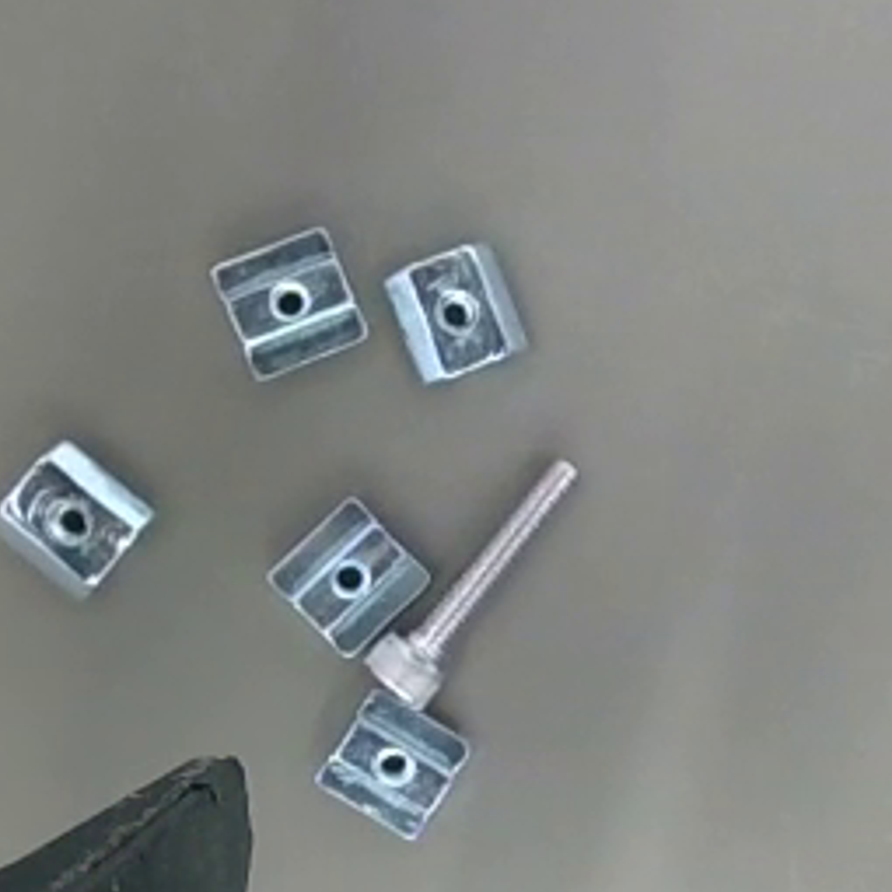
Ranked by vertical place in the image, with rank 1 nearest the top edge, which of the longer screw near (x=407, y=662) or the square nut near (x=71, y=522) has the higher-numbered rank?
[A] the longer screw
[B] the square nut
[A] the longer screw

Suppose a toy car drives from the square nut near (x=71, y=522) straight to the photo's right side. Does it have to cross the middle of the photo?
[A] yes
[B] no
[A] yes

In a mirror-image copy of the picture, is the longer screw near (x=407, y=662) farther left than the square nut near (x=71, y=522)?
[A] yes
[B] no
[A] yes

